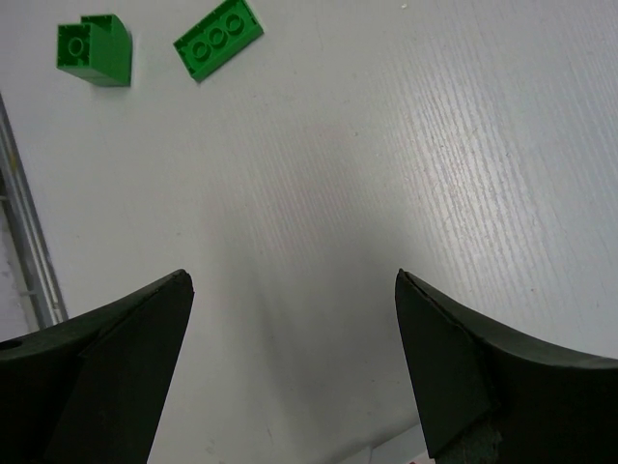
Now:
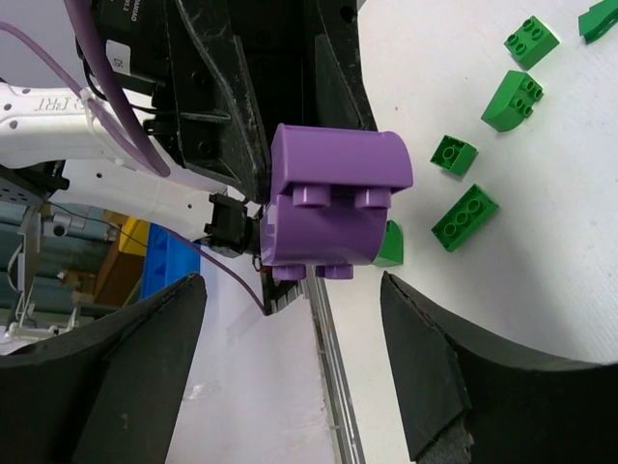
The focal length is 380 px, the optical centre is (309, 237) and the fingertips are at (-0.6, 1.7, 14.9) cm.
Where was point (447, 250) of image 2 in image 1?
[192, 78]
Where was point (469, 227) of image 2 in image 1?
[223, 51]
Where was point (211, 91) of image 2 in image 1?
out of view
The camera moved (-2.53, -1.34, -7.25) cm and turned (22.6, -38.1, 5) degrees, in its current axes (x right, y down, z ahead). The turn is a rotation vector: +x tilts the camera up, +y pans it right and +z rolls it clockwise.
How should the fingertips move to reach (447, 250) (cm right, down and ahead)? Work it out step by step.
Match in image 1: (192, 78)
Lens distortion: small, but the point shifts too little to triangulate reliably
Depth ≈ 37.2 cm
Right of the camera = (x - centre x) · depth / focal length = (447 - 309) · 37.2 / 380 = 13.5 cm
Down from the camera = (y - centre y) · depth / focal length = (250 - 237) · 37.2 / 380 = 1.3 cm
Offset = (right, down, depth) - fingertips = (13.5, 1.3, 37.2) - (-0.6, 1.7, 14.9) = (14.1, -0.4, 22.3) cm
Between the fingers? no
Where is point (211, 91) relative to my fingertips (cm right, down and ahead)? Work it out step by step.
Match in image 1: out of view, so can't triangulate
Depth ≈ 16.7 cm
Right of the camera = (x - centre x) · depth / focal length = (211 - 309) · 16.7 / 380 = -4.3 cm
Down from the camera = (y - centre y) · depth / focal length = (91 - 237) · 16.7 / 380 = -6.4 cm
Offset = (right, down, depth) - fingertips = (-4.3, -6.4, 16.7) - (-0.6, 1.7, 14.9) = (-3.7, -8.1, 1.8) cm
Between the fingers? no
